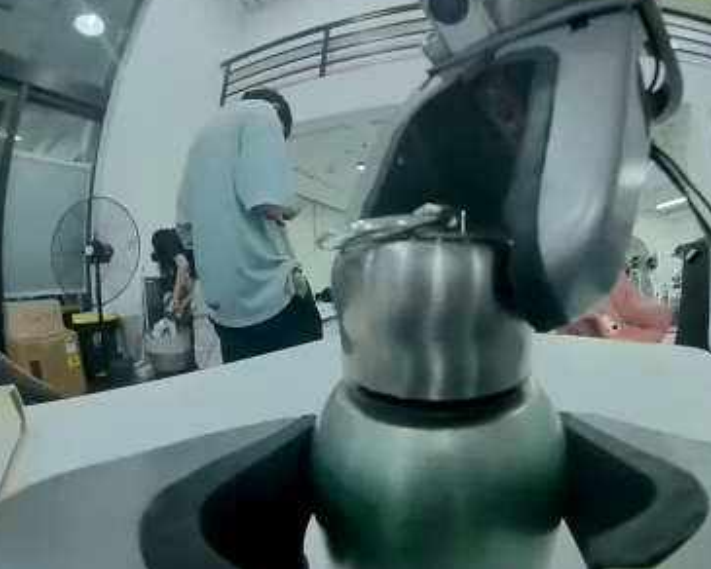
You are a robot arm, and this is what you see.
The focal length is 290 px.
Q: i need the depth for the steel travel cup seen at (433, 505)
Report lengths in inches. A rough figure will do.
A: Approximately 2 in.
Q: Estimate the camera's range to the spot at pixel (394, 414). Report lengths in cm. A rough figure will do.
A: Estimated at 7 cm.
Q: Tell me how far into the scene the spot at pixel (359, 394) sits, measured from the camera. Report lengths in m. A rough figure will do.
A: 0.08 m from the camera.
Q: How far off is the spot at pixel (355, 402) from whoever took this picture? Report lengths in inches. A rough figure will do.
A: About 3 in from the camera.
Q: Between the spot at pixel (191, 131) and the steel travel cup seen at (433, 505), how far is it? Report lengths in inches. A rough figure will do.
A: About 162 in apart.
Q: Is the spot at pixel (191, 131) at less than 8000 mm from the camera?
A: Yes.
